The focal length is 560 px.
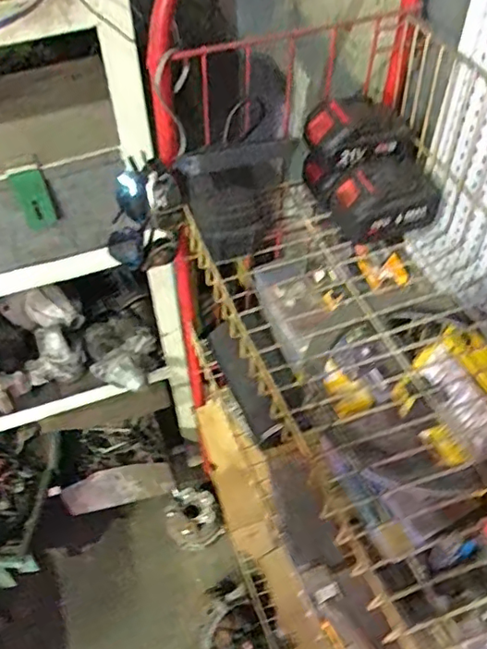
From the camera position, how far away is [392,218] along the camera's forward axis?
68.3 cm

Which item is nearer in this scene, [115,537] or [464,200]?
[464,200]

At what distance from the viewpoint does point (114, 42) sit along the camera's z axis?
0.671 meters

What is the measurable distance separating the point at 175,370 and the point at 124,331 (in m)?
0.126

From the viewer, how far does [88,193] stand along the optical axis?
31.59 inches

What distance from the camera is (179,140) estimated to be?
0.701 metres

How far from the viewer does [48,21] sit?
0.636 meters

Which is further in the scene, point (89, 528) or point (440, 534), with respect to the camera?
point (89, 528)

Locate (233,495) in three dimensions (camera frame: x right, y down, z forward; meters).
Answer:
(-0.019, 0.314, 0.970)

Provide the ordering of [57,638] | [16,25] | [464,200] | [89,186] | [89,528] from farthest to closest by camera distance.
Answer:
[89,528], [57,638], [89,186], [464,200], [16,25]

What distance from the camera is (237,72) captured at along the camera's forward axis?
2.204ft

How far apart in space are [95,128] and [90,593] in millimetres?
1069

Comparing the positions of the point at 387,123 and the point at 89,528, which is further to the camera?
the point at 89,528

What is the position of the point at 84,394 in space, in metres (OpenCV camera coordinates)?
(-0.318, 0.148, 1.098)

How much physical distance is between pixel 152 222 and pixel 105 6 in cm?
21.6

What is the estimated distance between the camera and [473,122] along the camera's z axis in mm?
634

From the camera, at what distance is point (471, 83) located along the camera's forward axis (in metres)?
0.624

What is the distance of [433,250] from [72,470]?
36.17 inches

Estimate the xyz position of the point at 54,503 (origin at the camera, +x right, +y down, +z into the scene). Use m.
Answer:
(-0.480, 0.460, 1.344)

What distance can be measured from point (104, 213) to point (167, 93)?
23.5cm

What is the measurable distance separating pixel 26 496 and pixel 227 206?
0.928 m

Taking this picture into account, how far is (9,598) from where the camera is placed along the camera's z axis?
1250mm

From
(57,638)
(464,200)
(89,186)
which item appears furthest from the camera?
(57,638)
